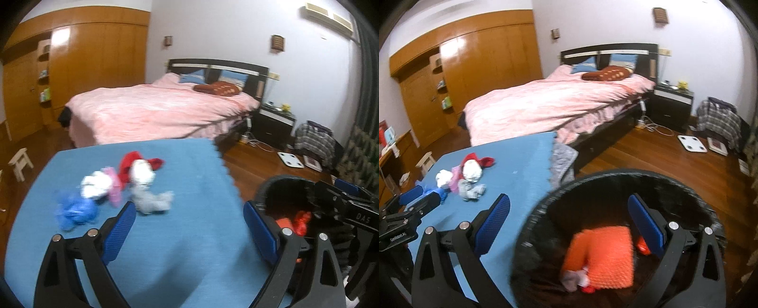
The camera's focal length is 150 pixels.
Input: Estimate the true distance between the pink scrap at (115, 187) and the pink cover at (154, 111). (in millimetres)
Output: 555
Input: distance from camera to the blue crumpled bag at (75, 211) (millimetres)?
Output: 175
Input: From this vantage point, how far off is the dark nightstand at (275, 123) (millimetres)?
Output: 1541
Input: Along the viewing direction, how far away is the spot at pixel (217, 118) (millimetres)?
Output: 1027
